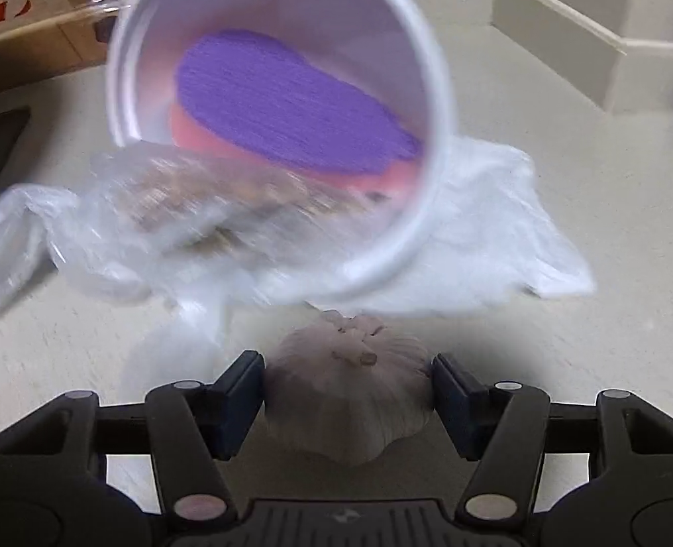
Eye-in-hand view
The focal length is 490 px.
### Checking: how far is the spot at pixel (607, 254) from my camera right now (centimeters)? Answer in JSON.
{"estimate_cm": 22.2}

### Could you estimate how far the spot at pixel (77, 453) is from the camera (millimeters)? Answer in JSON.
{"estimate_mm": 68}

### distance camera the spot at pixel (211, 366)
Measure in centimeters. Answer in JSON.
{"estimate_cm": 18.5}

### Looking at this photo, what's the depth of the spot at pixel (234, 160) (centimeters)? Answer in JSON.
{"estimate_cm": 17.1}

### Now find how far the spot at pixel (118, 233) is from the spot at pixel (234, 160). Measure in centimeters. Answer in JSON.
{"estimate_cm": 5.1}

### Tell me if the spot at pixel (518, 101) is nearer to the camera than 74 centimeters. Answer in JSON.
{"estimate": true}

